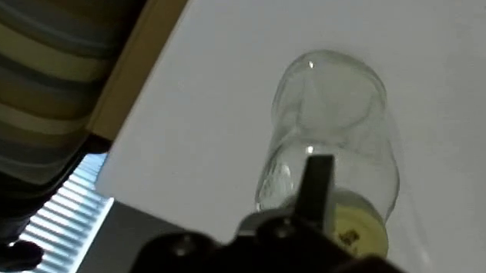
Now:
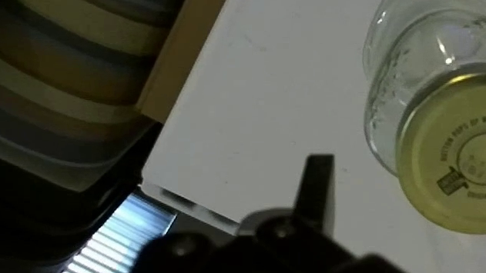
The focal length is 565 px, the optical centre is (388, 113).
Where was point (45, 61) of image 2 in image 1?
[4, 88]
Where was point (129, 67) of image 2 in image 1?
[78, 91]
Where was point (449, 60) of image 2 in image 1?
hidden
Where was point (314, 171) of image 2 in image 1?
on the gripper
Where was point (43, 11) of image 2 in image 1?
[0, 48]
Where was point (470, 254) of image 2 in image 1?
hidden
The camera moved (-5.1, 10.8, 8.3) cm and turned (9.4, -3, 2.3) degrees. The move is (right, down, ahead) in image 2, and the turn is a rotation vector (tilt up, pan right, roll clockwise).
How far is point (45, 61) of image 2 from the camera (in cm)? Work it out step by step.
Same point in image 1: (4, 88)
Lens distortion: small
Without the rotation = (4, 88) rotated by (-9.4, 3, -2.3) degrees = (44, 195)
Parallax in y = 195 - 61 = 134 px
Pixels from centre = 195 - 113 = 82 px
Depth = (focal length · move down - pixels from centre · move ahead) / parallax = (565 · 10.8 - 82 · 8.3) / 134 = (6102 - 680.6) / 134 = 5421.4 / 134 = 40.5 cm
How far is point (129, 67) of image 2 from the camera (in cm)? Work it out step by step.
Same point in image 1: (78, 91)
Lens distortion: small
Without the rotation = (78, 91) rotated by (-9.4, 3, -2.3) degrees = (114, 195)
Parallax in y = 195 - 67 = 128 px
Pixels from centre = 195 - 113 = 82 px
Depth = (focal length · move down - pixels from centre · move ahead) / parallax = (565 · 10.8 - 82 · 8.3) / 128 = (6102 - 680.6) / 128 = 5421.4 / 128 = 42.4 cm
